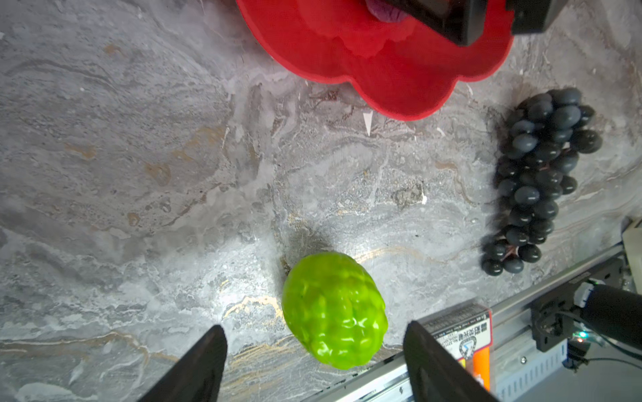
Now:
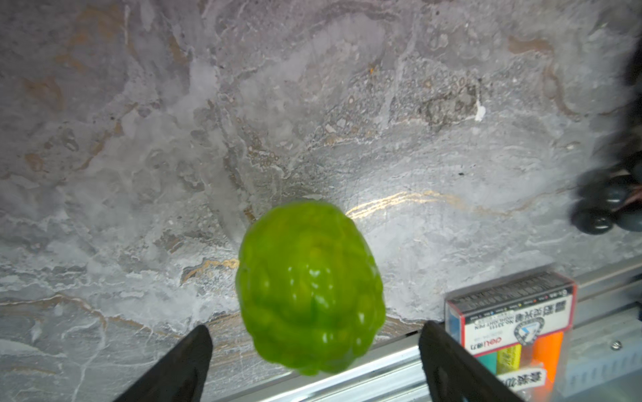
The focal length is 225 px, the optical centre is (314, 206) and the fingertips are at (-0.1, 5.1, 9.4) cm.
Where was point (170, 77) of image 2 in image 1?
[246, 168]
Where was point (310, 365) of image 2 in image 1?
[346, 364]
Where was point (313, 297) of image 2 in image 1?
[353, 311]
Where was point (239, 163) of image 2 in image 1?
[281, 225]
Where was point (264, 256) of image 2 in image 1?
[318, 285]
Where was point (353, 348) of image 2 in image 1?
[373, 347]
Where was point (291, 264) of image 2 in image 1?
[339, 288]
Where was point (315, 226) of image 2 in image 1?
[347, 266]
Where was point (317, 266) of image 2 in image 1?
[354, 290]
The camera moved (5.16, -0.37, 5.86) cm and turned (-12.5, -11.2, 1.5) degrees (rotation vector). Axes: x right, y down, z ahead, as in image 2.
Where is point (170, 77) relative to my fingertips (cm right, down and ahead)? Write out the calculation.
In image 1: (246, 168)
Lens distortion: small
With the camera's turn undone = (246, 168) rotated by (12.5, 11.2, -1.5) degrees = (288, 119)
Disparity in x = 288 - 170 = 118 px
Pixels from centre = 288 - 314 = -26 px
Depth = (focal length * move right - pixels from centre * move ahead) / disparity = (225 * 5.16 - (-26) * 5.86) / 118 = (1161 - (-152.36)) / 118 = 1313.36 / 118 = 11.1 cm
Right of the camera ~ -7.1 cm
Down from the camera ~ -6.0 cm
Offset = (right, down, depth) - fingertips = (-7.1, -6.0, 11.1) - (-0.1, 5.1, 9.4) = (-7.0, -11.1, 1.7) cm
Would the fingertips close on that exact spot? no
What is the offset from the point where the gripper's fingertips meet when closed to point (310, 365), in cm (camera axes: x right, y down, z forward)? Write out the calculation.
In image 1: (346, 364)
Lens distortion: small
With the camera's turn undone = (346, 364) rotated by (12.5, 11.2, -1.5) degrees = (390, 303)
Disparity in x = 390 - 310 = 80 px
Pixels from centre = 390 - 314 = 76 px
Depth = (focal length * move right - pixels from centre * move ahead) / disparity = (225 * 5.16 - 76 * 5.86) / 80 = (1161 - 445.36) / 80 = 715.64 / 80 = 8.9 cm
Right of the camera ~ -0.2 cm
Down from the camera ~ 5.9 cm
Offset = (right, down, depth) - fingertips = (-0.2, 5.9, 8.9) - (-0.1, 5.1, 9.4) = (-0.1, 0.8, -0.5) cm
Would the fingertips close on that exact spot? yes
